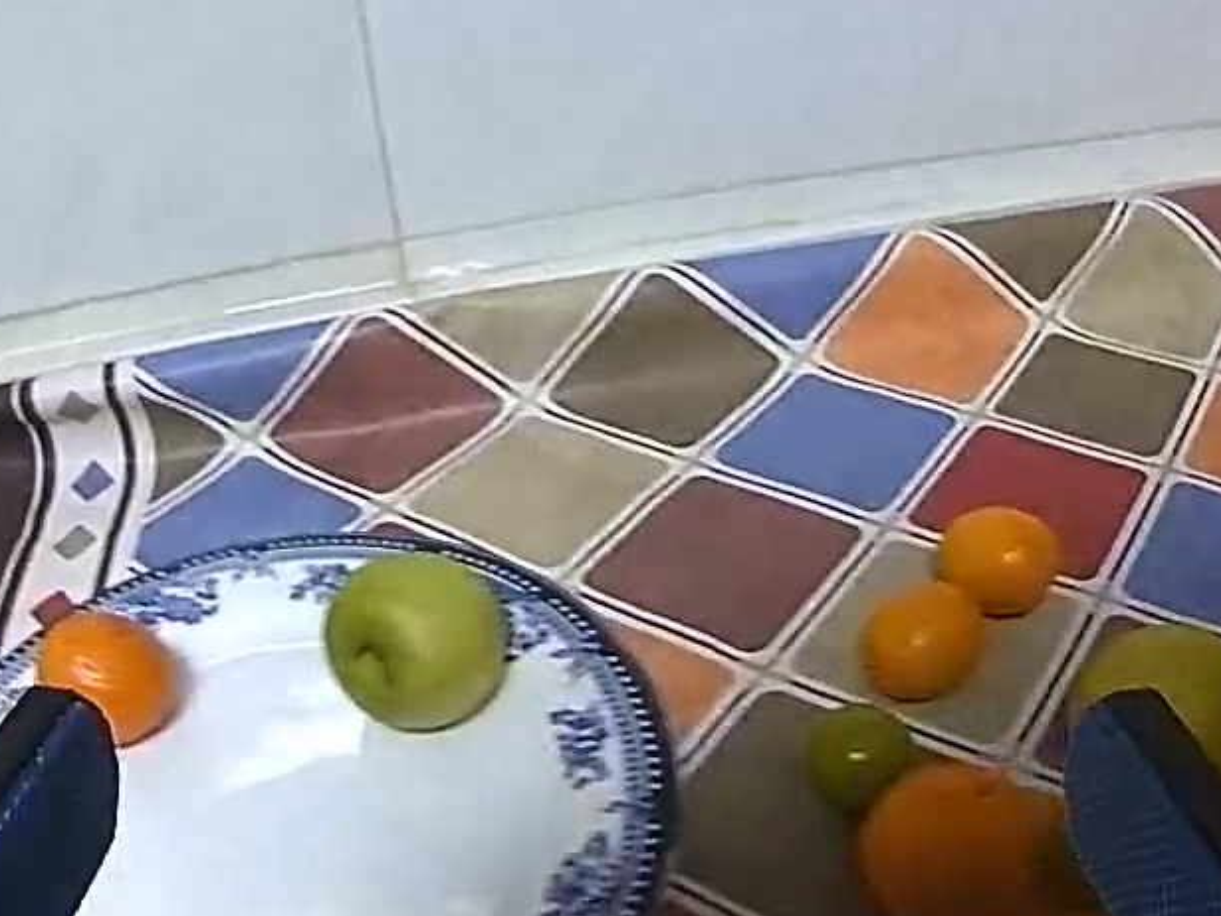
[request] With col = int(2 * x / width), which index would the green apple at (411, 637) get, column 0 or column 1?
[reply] Column 0.
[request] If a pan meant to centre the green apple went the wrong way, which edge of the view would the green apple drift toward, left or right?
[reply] Left.
